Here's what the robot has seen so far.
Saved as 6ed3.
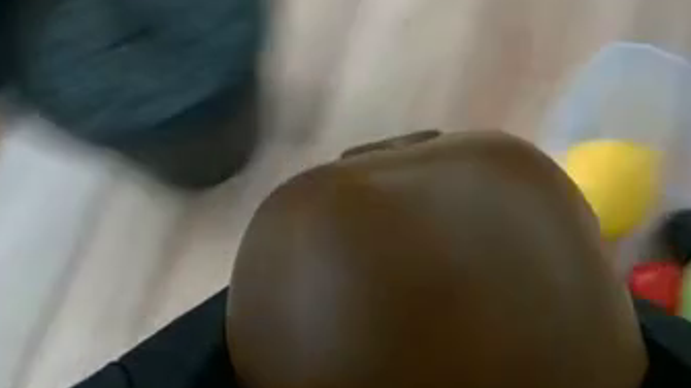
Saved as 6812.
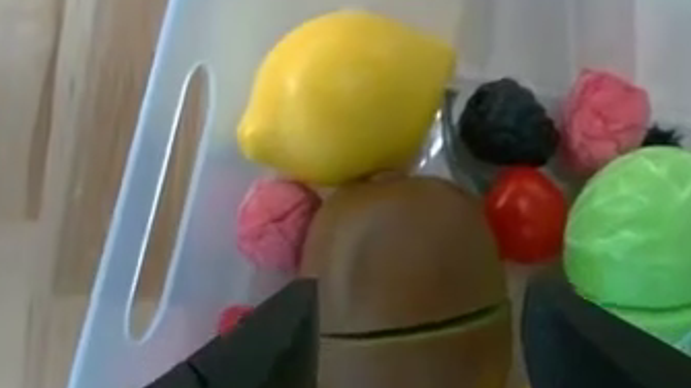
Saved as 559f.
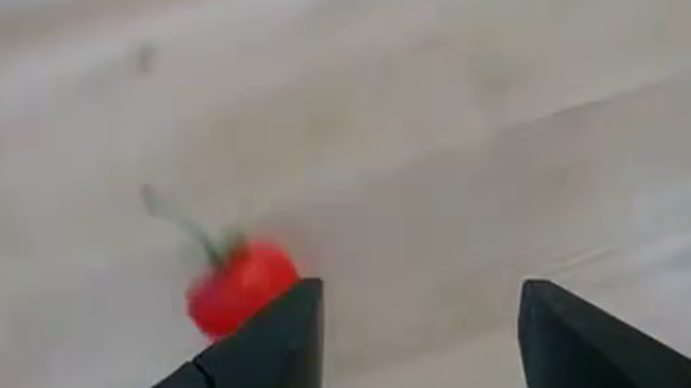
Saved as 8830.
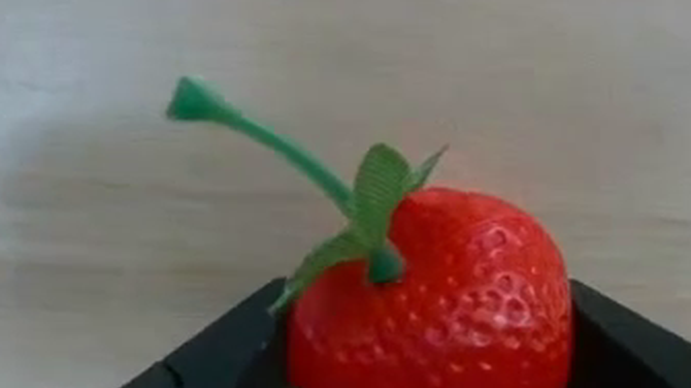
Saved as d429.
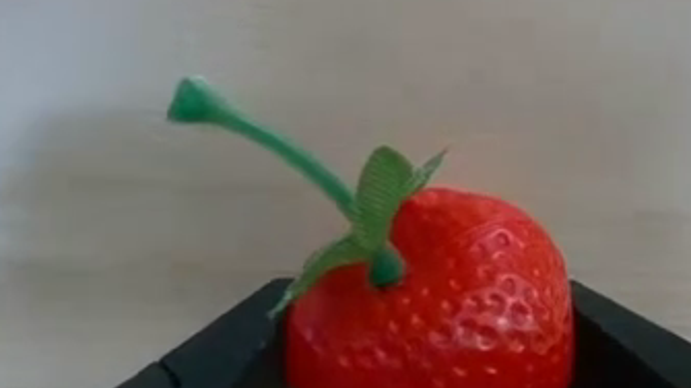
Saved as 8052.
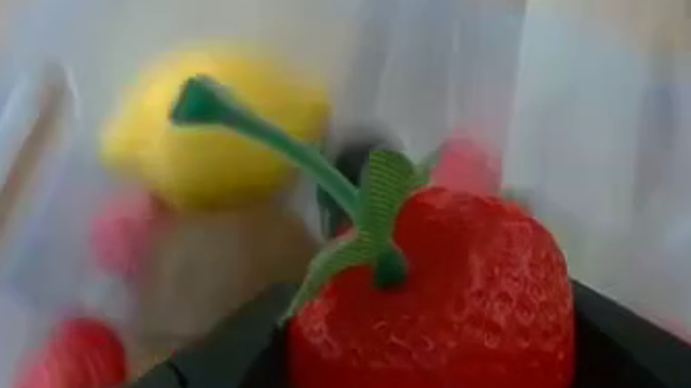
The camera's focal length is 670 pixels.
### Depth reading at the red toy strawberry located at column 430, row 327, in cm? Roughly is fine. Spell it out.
eight centimetres

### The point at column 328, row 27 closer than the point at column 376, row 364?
no

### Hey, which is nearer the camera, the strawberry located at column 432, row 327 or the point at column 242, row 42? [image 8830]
the strawberry located at column 432, row 327

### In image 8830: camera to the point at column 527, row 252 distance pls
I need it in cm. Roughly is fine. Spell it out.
nine centimetres

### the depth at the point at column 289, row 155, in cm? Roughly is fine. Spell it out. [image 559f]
twenty-six centimetres

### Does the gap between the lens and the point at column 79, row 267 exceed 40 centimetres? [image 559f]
no

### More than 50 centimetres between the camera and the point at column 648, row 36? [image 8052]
no

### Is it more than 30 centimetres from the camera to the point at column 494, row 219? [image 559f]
no

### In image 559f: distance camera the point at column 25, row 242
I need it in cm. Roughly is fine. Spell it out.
twenty-six centimetres

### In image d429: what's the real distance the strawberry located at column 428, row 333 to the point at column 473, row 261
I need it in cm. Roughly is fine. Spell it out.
one centimetre

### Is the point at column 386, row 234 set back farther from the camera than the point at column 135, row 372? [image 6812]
no

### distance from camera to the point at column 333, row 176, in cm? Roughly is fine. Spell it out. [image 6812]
seventeen centimetres

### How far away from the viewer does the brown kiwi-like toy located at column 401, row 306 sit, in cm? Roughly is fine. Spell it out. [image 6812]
fourteen centimetres

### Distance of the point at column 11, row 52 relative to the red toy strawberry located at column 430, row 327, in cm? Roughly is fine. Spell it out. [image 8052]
nineteen centimetres

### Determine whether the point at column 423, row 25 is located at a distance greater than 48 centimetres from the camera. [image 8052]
no

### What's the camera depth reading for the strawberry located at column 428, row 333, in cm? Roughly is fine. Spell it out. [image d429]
eight centimetres

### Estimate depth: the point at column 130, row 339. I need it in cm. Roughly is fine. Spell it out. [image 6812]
nineteen centimetres

